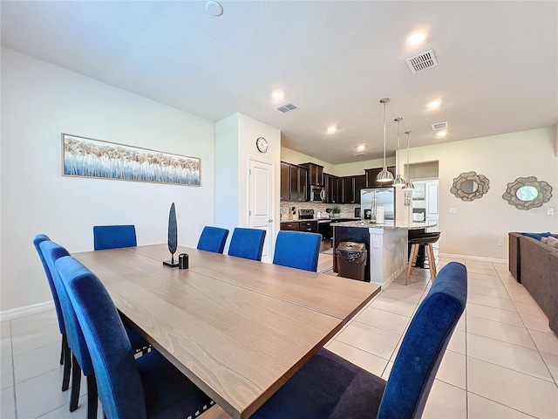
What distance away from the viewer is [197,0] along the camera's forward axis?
1875 millimetres

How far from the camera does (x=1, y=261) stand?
95.7 inches

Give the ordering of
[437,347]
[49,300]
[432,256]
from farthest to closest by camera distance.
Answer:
1. [432,256]
2. [49,300]
3. [437,347]

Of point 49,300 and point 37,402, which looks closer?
point 37,402

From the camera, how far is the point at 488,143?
16.8 feet

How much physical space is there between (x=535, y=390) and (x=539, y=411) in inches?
8.5

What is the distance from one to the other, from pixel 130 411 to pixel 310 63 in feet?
10.1

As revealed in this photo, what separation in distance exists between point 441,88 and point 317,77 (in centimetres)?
168

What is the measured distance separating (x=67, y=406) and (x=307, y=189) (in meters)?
5.66

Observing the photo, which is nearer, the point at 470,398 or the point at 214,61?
the point at 470,398

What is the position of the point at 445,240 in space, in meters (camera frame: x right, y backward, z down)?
(3.97, -5.60, 0.74)

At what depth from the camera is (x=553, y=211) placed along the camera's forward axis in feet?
15.0

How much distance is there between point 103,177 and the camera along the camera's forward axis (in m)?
3.08

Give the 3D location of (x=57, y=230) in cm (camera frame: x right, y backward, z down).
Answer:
(-257, -274, 25)

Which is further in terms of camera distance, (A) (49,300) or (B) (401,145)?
(B) (401,145)

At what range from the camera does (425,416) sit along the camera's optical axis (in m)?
1.32

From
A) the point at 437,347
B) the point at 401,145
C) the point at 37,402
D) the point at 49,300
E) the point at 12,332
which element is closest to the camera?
the point at 437,347

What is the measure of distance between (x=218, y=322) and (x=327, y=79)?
120 inches

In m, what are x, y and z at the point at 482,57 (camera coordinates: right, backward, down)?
(2.15, -2.50, -1.61)

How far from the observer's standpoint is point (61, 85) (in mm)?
2791

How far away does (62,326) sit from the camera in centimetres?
151

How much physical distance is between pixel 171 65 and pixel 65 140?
1540 millimetres

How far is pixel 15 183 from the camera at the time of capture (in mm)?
2492
